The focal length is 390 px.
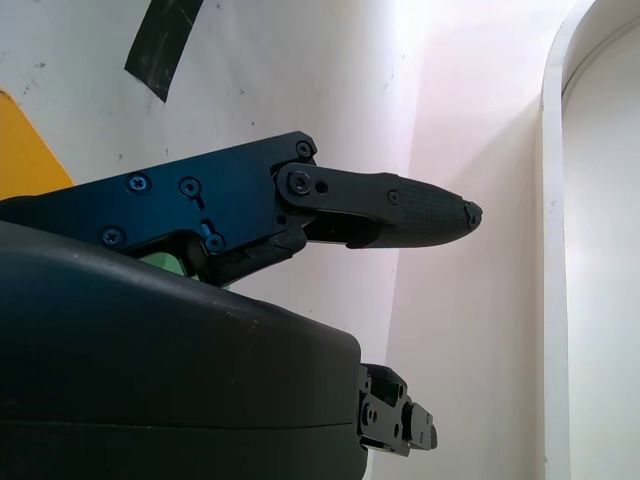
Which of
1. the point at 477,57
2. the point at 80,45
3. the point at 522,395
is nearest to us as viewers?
the point at 80,45

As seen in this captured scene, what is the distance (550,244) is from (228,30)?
65.9 centimetres

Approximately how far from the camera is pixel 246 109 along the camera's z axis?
303 mm

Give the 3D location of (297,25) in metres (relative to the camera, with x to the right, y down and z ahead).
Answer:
(-0.030, -0.207, 0.375)

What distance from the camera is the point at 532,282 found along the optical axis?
0.820 meters

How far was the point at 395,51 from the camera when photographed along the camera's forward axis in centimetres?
68.2

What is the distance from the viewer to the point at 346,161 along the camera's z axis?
0.499 metres

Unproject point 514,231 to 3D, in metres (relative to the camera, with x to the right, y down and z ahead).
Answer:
(0.408, -0.021, 0.858)

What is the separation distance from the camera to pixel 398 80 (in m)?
0.700

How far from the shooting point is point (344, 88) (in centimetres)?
48.5

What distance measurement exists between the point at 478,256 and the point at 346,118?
1.651 ft

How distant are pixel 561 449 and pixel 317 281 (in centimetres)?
47.5

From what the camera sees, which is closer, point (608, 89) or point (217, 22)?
point (217, 22)

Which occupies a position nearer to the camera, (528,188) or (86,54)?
(86,54)

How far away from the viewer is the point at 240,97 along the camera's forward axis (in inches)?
11.66

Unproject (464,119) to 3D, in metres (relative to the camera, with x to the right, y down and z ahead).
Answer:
(0.330, -0.296, 0.951)

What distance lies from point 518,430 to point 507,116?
2.325 ft

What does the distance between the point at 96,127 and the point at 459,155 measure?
86.6 centimetres

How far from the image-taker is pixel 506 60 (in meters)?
0.988

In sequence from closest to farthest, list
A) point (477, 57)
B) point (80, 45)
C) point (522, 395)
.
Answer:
point (80, 45) → point (522, 395) → point (477, 57)

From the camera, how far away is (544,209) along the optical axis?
2.417 ft

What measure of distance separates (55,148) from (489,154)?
92.8 cm

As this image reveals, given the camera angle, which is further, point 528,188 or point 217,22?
point 528,188
